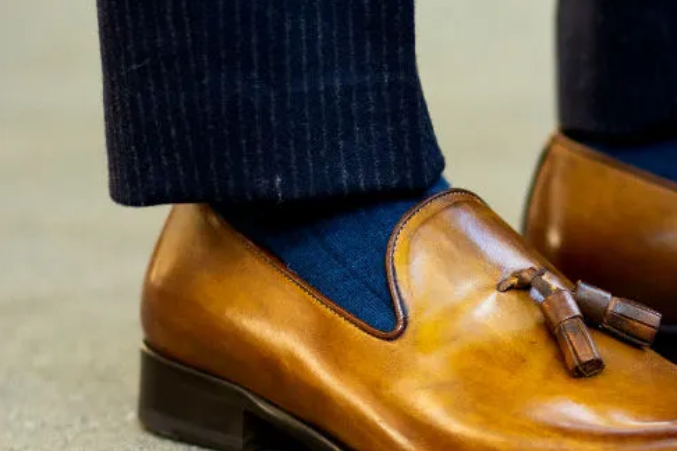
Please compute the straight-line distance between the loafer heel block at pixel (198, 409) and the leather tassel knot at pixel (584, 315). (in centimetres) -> 15.2 centimetres.
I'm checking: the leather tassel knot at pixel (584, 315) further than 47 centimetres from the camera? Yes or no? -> Yes.
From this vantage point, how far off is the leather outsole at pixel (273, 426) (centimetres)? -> 86.5 centimetres.
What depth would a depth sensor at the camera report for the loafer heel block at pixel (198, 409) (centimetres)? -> 87.5 centimetres.
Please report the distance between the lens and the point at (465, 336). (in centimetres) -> 80.8 centimetres.
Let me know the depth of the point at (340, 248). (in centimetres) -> 83.0 centimetres.
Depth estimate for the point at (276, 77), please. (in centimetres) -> 80.8 centimetres.
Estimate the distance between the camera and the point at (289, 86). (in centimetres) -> 80.9 centimetres.
